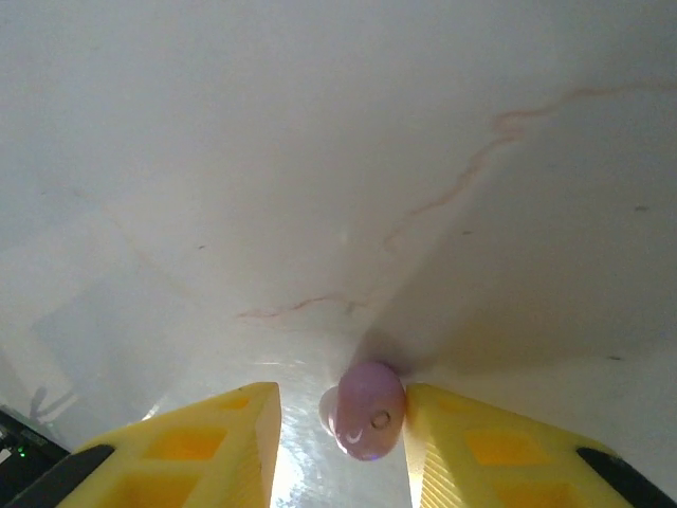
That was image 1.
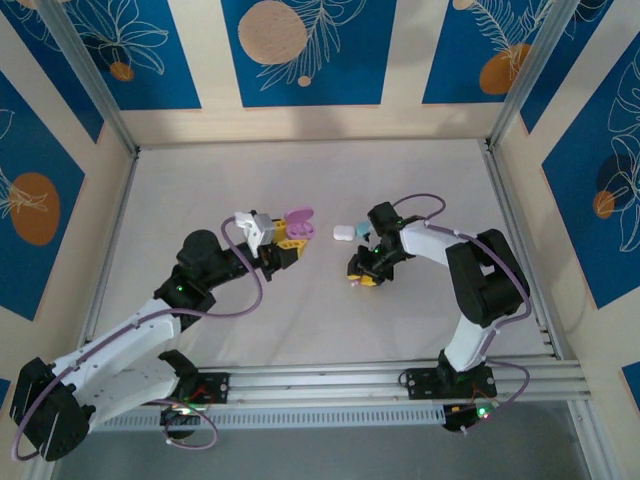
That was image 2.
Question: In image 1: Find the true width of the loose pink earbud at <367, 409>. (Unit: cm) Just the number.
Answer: 1.7

